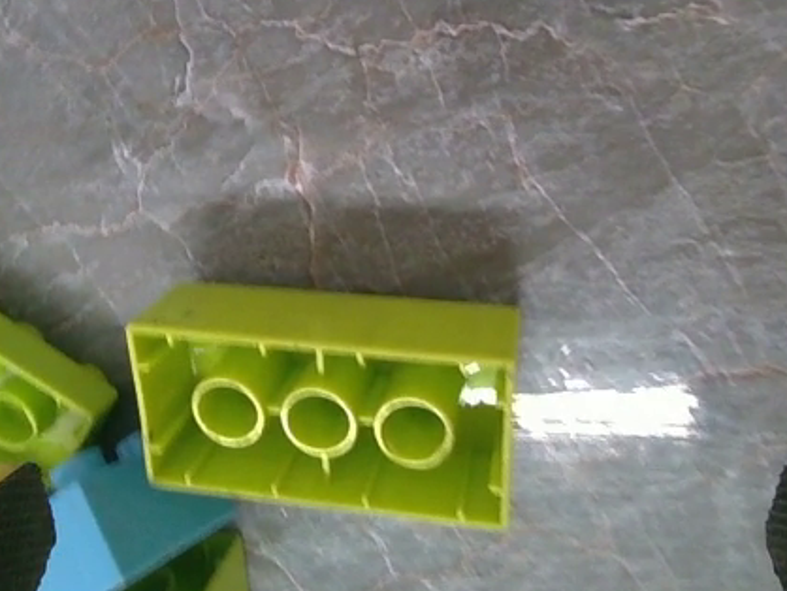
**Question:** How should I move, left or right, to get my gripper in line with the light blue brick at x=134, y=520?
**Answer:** Left.

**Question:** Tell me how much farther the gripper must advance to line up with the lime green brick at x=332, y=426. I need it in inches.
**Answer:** 1.1in.

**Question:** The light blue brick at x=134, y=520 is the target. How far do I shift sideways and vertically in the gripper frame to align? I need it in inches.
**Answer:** 1.9in left, then 1.3in down.

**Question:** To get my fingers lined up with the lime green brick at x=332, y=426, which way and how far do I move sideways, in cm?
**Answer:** 1.3cm left.

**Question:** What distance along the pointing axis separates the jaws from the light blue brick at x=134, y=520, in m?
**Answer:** 0.026m.

